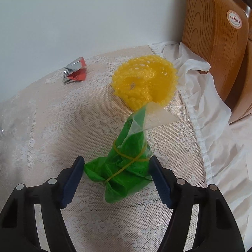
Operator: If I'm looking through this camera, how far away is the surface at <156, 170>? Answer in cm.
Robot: about 8.8 centimetres
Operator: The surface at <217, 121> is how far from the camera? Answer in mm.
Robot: about 146 millimetres
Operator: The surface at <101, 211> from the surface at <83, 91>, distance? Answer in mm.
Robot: about 196 millimetres
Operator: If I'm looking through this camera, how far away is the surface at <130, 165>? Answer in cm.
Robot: about 9.9 centimetres
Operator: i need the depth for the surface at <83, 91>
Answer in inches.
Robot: about 7.9 inches
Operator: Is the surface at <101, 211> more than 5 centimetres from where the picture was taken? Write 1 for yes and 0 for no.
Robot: 1
